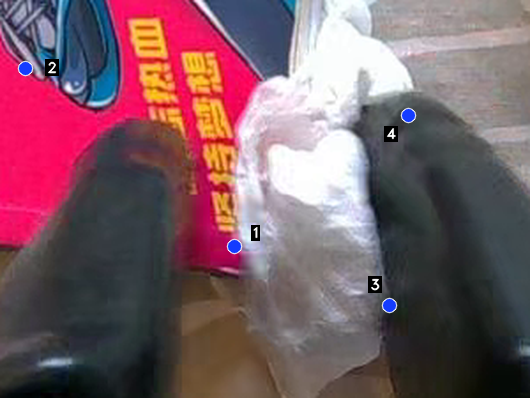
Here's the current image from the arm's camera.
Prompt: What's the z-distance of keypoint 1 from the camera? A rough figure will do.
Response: 4 inches

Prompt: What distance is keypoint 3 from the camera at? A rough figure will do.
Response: 4 inches

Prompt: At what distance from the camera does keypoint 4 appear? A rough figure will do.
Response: 4 inches

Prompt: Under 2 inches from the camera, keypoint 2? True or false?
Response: False

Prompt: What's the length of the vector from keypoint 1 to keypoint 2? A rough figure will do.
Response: 2 inches

